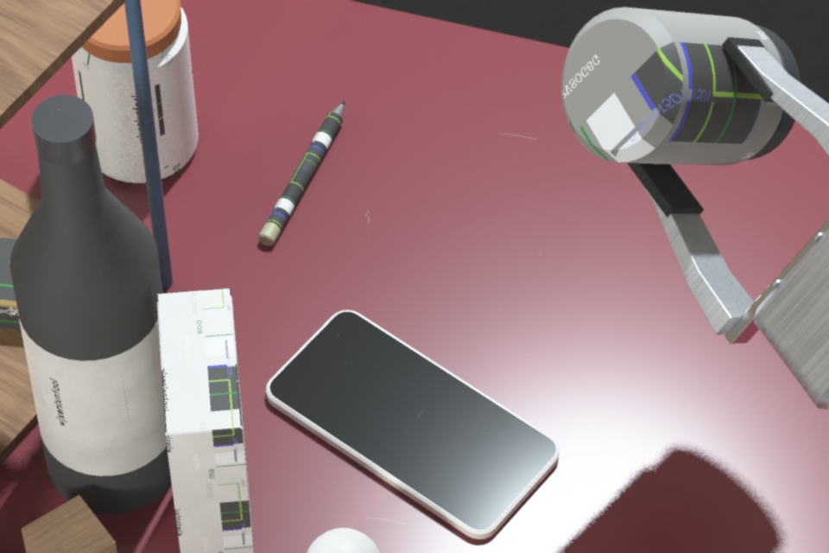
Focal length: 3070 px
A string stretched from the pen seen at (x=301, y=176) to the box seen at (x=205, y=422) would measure 1.1 feet.
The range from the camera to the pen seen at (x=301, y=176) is 6.0 feet.
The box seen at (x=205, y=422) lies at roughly 5.0 feet from the camera.
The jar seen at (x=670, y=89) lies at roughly 4.9 feet from the camera.
